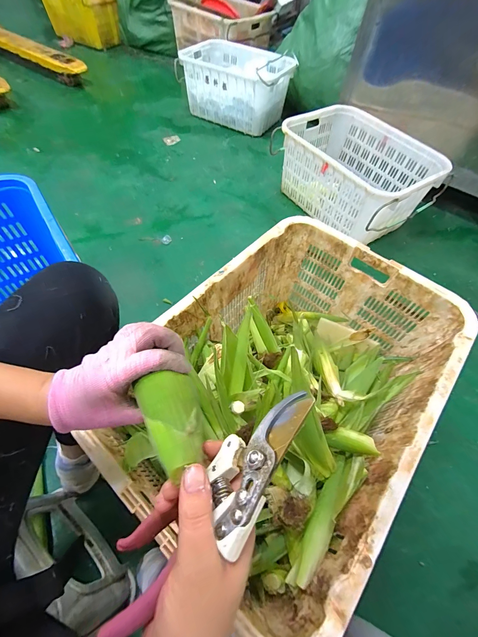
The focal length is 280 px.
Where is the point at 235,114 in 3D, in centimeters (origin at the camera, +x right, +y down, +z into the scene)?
(-1.8, -123.3, 167.8)

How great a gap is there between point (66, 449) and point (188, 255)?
2.589 feet

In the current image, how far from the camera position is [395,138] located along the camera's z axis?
1.179 metres

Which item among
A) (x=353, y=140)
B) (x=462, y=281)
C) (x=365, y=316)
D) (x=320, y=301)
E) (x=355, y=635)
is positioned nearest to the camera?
(x=355, y=635)

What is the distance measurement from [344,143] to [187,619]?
1662 mm

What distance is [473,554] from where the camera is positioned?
2.101 feet

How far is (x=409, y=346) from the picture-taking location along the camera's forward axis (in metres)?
0.718

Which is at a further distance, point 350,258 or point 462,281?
point 462,281

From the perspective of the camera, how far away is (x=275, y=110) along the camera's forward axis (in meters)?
1.682

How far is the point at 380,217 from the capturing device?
3.355 feet

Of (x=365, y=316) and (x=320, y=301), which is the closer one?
(x=365, y=316)

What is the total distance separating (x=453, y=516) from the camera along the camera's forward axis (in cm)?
68.1

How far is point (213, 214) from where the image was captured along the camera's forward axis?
1277 millimetres

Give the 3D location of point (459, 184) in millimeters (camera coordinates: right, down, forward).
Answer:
(960, -582, 1209)

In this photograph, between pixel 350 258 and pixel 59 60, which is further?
pixel 59 60

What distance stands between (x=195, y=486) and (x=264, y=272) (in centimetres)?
61.9

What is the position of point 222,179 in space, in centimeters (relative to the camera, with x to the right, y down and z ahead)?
(-8.5, -71.1, 142.4)

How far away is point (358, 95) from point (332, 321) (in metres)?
1.200

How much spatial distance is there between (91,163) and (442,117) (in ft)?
5.728

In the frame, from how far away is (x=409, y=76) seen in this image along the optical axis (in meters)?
1.192

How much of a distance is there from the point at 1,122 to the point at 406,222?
93.51 inches

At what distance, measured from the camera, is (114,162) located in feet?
4.948

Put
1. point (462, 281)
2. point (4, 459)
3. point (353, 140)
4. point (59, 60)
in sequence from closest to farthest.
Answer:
point (4, 459), point (462, 281), point (353, 140), point (59, 60)
